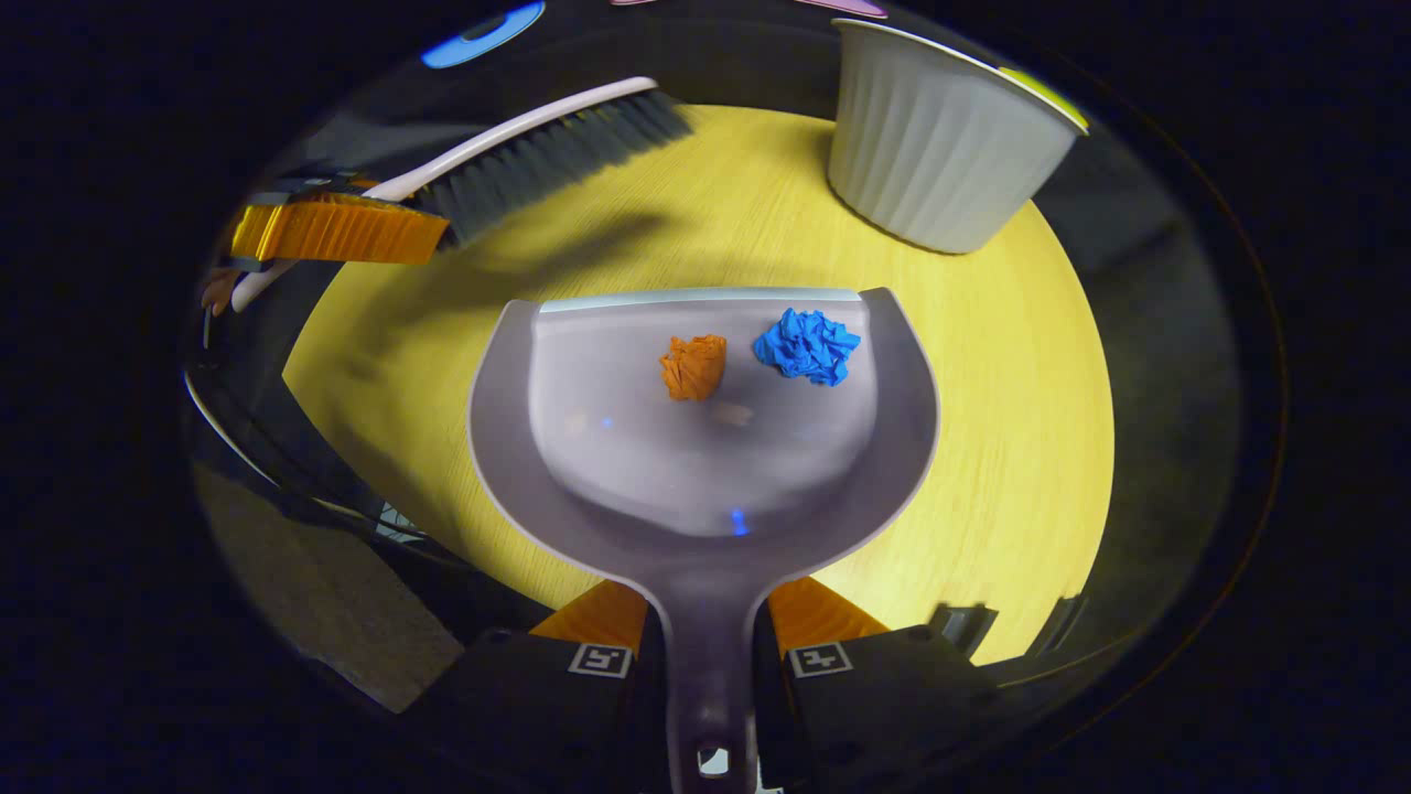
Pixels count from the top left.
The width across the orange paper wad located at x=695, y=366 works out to 3.2 centimetres.
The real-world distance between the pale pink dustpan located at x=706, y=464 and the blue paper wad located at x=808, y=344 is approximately 8.4 centimetres.
